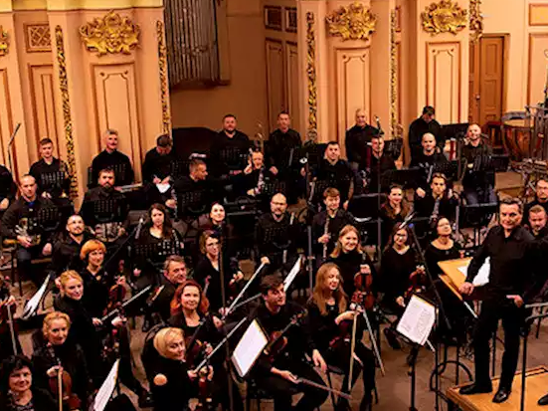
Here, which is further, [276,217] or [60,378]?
[276,217]

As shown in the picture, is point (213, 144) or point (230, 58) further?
point (230, 58)

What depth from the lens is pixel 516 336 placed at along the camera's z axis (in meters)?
6.97

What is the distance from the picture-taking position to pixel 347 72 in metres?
12.4

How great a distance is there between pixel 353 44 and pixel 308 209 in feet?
11.8

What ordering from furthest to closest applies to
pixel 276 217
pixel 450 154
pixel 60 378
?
pixel 450 154 > pixel 276 217 > pixel 60 378

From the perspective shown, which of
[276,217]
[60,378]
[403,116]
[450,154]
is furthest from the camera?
[403,116]

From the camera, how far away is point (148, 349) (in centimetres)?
634

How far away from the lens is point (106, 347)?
712 cm

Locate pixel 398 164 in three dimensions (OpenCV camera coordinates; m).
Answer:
(1.69, -0.55, 12.86)

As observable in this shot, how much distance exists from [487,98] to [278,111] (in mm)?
3266

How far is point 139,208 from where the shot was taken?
10338 mm

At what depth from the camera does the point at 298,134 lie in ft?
41.5

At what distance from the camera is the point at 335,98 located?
12407 millimetres

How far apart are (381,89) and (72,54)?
13.1 ft

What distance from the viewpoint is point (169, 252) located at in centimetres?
866

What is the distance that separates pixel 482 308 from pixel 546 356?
1660mm

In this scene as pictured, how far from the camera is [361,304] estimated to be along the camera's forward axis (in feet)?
23.7

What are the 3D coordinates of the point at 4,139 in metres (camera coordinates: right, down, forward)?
(-3.03, -0.74, 11.12)

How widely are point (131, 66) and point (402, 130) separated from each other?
384 cm

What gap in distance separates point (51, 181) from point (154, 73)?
6.71 feet

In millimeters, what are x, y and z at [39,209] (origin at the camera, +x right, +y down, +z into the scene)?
(-2306, 42, 9674)

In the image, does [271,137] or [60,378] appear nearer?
[60,378]
